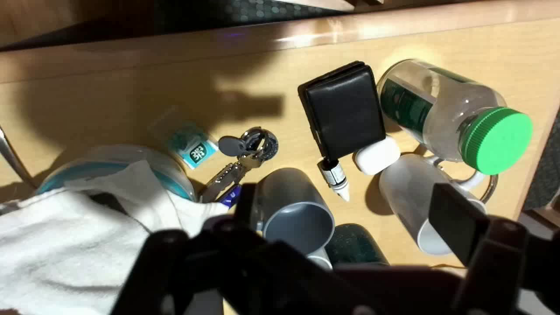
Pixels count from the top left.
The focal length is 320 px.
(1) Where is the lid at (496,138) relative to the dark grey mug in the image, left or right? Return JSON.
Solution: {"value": "right"}
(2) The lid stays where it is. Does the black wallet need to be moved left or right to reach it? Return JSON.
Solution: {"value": "right"}
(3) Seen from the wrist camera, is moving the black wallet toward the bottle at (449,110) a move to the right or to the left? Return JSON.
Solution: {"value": "right"}
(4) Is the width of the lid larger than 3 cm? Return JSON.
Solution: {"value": true}
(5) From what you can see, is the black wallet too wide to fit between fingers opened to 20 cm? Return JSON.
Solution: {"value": false}
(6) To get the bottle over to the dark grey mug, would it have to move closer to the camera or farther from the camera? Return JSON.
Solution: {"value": "farther"}
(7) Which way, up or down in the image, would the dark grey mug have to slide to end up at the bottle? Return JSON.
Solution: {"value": "up"}
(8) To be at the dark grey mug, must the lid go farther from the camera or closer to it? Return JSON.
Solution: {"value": "farther"}
